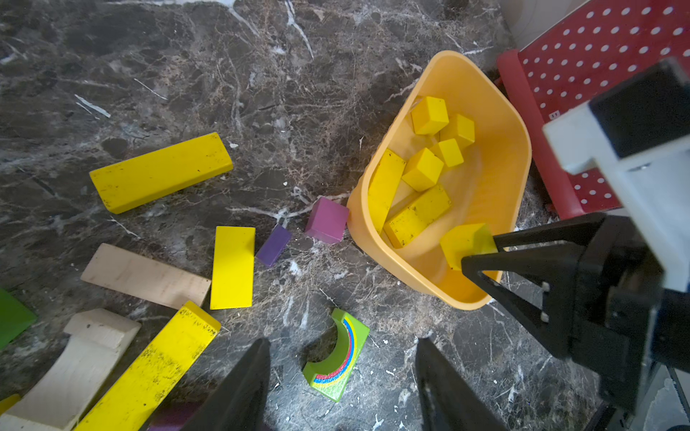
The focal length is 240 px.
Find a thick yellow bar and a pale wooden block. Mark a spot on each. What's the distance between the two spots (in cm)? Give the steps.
Thick yellow bar: pixel (130, 183), depth ≈ 17.8 cm
Pale wooden block: pixel (118, 270), depth ≈ 16.7 cm
Gap in the image plane ≈ 5.8 cm
Depth gap = 17.8 - 16.7 = 1.1 cm
Distance = √(gap in the image plane² + depth gap²) = √(5.8² + 1.1²) = 5.9 cm
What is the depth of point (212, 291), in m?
0.186
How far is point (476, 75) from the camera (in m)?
0.284
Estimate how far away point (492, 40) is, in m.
0.429
